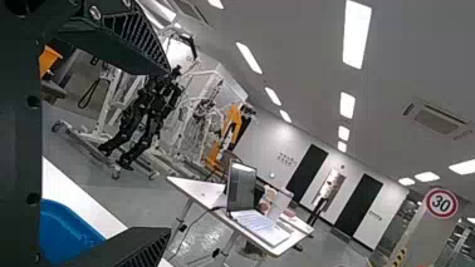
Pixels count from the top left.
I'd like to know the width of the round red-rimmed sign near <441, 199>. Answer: about 0.5 m
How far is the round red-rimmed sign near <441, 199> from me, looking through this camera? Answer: about 4.2 m
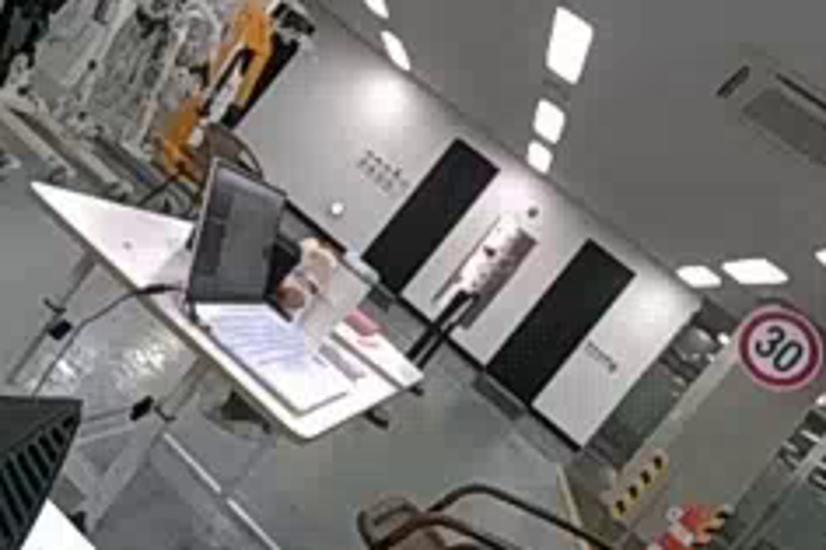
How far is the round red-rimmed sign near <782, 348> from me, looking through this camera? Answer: about 4.3 m
